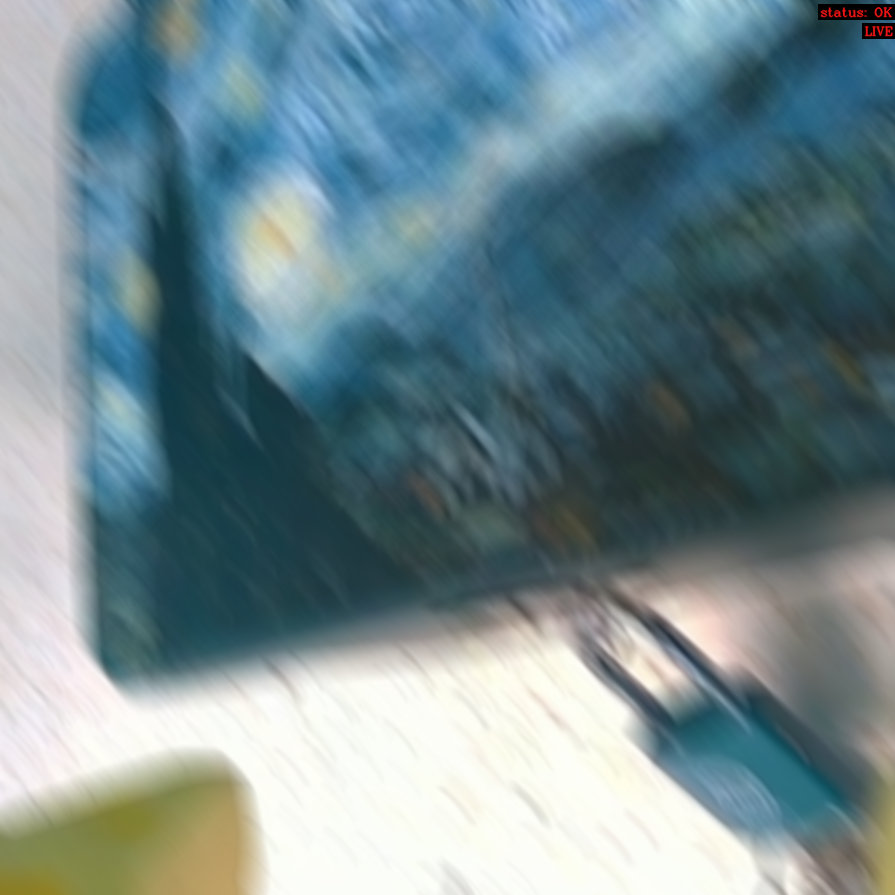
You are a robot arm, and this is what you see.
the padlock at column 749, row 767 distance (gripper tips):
6.3 cm.
